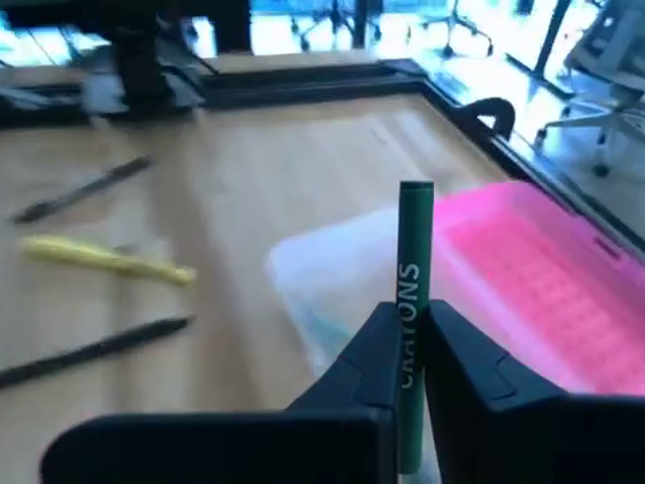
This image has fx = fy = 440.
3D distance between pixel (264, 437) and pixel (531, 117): 291 cm
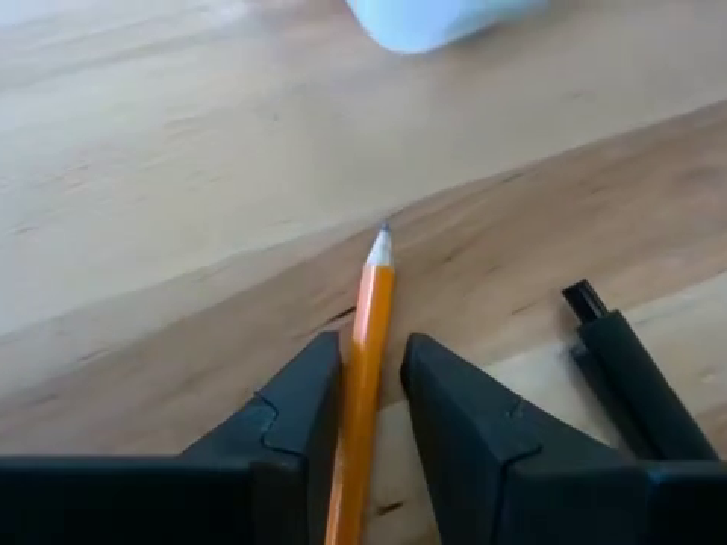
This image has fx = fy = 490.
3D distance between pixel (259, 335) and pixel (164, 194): 3 cm
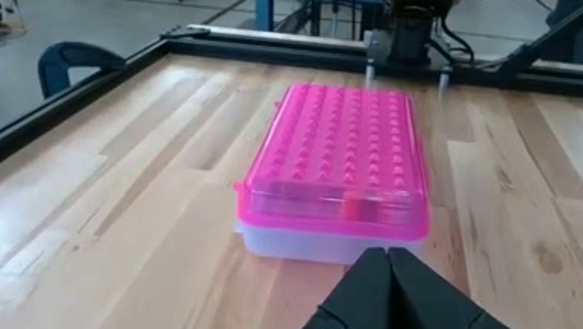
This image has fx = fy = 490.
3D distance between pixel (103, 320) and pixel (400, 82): 53 cm
